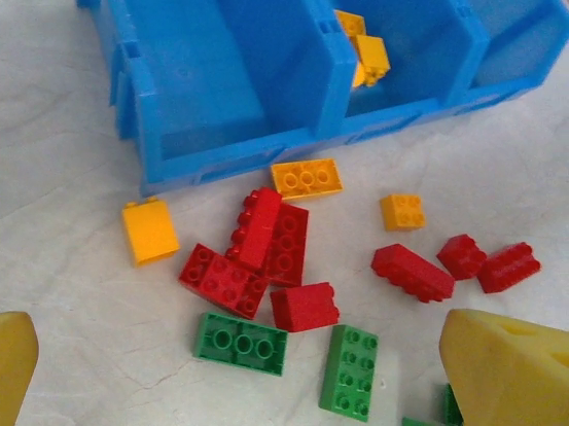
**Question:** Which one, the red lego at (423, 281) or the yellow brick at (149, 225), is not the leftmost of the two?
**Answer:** the red lego

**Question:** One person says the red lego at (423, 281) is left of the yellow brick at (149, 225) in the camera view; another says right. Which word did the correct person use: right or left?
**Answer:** right

